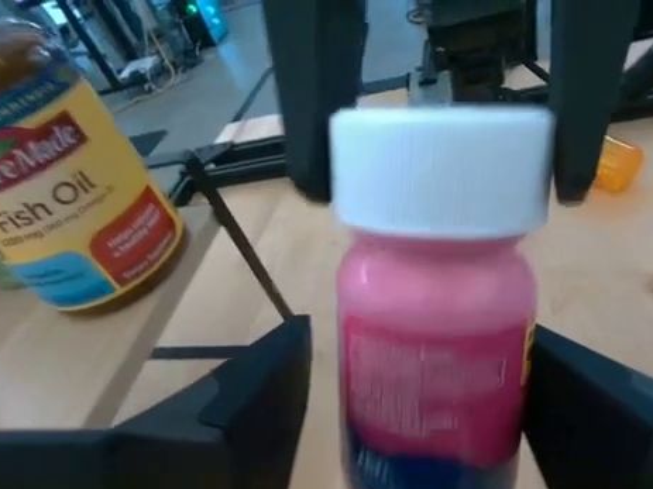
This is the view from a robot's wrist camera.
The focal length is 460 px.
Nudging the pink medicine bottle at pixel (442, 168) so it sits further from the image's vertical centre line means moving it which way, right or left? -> Right.
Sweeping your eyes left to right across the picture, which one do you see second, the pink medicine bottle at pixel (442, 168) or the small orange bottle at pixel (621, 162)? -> The small orange bottle.
